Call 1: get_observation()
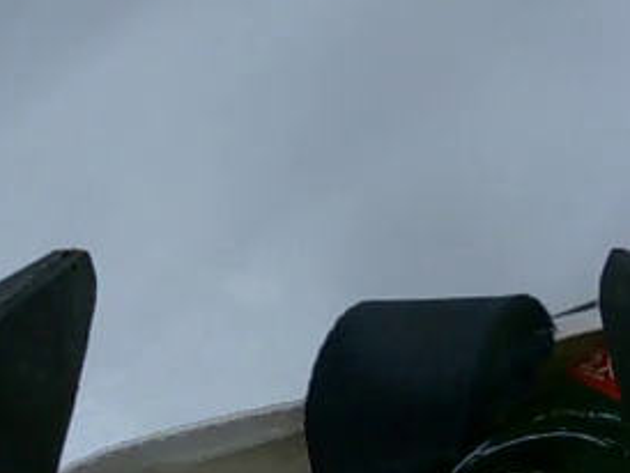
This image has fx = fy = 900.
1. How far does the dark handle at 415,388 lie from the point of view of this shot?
Roughly 202 mm from the viewpoint.
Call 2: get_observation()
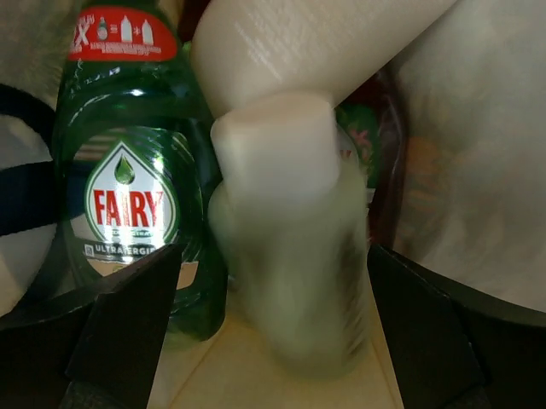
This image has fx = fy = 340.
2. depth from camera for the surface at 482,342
It's 68 mm away.
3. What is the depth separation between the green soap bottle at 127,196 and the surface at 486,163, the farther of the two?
By about 36 mm.
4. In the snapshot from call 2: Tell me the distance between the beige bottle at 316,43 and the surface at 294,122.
I get 47 mm.
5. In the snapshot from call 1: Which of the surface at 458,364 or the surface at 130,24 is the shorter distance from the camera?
The surface at 458,364 is the nearer one.
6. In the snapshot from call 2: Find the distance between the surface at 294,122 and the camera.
About 128 mm from the camera.
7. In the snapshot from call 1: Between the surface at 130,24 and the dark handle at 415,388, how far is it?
Best guess: 410 mm.
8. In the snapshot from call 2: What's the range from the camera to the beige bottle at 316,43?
Around 148 mm.
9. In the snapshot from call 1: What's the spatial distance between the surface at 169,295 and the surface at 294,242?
Around 74 mm.
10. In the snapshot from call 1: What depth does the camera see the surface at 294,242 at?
It's roughly 485 mm from the lens.
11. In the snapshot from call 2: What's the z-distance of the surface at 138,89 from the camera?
It's about 149 mm away.
